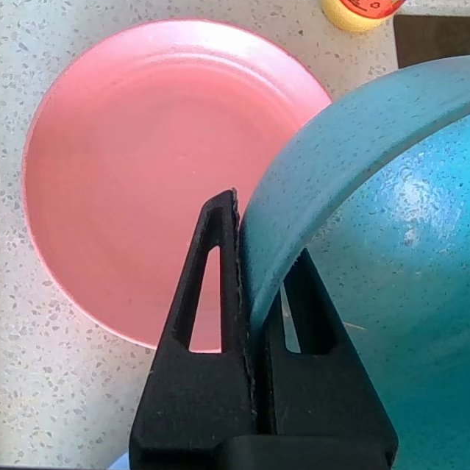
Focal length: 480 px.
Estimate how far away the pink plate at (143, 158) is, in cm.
30.3
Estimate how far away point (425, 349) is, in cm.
16.9
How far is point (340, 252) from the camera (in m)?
0.160
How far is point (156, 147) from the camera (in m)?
0.311
